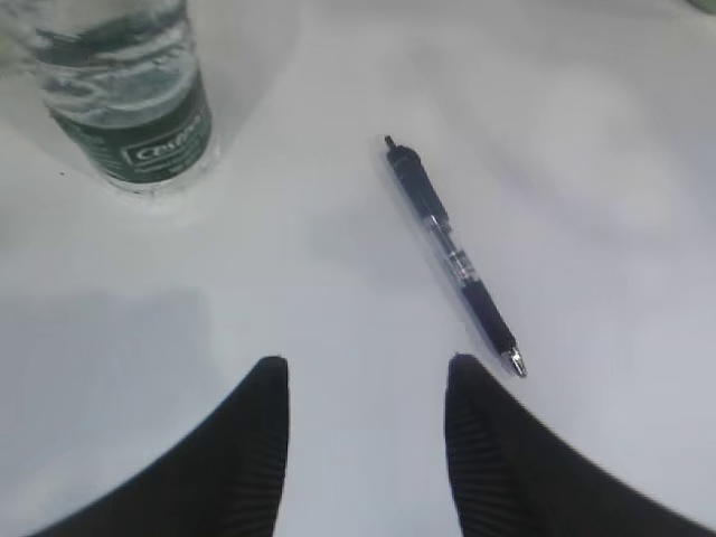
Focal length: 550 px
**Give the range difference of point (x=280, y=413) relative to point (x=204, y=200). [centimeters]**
-17.5cm

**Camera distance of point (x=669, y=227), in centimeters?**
31.7cm

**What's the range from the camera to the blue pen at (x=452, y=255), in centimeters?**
29.0cm

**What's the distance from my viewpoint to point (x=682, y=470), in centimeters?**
27.9cm

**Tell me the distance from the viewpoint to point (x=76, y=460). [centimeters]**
24.1cm

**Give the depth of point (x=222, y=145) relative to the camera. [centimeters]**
29.2cm

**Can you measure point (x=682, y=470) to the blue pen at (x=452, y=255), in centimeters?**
15.7cm

